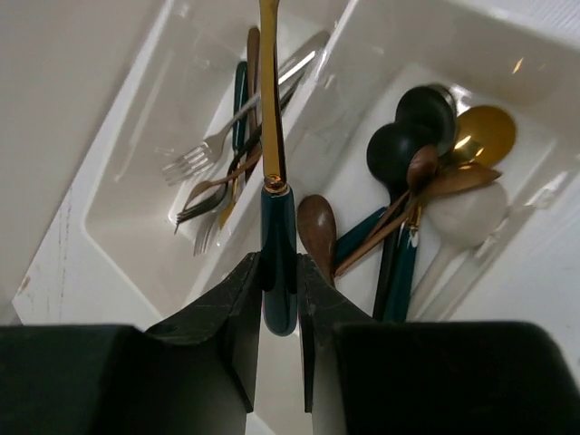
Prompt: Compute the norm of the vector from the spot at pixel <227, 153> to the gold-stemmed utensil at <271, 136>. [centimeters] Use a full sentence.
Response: The spot at pixel <227, 153> and the gold-stemmed utensil at <271, 136> are 21.8 cm apart.

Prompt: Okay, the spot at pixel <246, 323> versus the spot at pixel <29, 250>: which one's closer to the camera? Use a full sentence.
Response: In the depth comparison of the spot at pixel <246, 323> and the spot at pixel <29, 250>, the closer one is the spot at pixel <246, 323>.

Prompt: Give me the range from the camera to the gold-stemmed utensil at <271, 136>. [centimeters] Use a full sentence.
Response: The estimated depth of the gold-stemmed utensil at <271, 136> from the camera is 12.0 cm.

